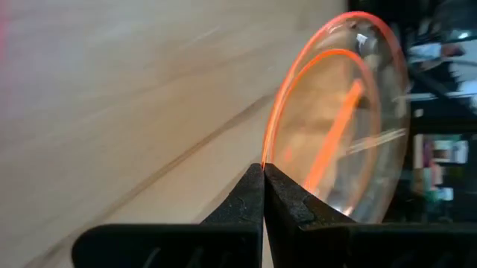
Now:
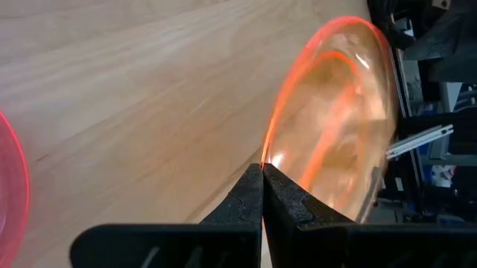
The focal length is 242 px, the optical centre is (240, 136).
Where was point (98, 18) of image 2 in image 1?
out of view
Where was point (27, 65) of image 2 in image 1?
out of view
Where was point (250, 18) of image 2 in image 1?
out of view
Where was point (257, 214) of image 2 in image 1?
on the gripper
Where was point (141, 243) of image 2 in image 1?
on the gripper
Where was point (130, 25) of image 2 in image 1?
out of view
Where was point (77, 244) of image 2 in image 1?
on the gripper
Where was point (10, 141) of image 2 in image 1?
out of view
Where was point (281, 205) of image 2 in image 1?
on the gripper
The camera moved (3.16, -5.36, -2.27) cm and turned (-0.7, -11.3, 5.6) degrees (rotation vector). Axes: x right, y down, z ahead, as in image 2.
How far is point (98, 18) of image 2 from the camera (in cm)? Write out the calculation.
Match in image 1: out of view, so can't triangulate
Depth ~ 14.9 cm
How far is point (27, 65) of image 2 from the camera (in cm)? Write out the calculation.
Match in image 1: out of view, so can't triangulate
Depth ~ 12.5 cm
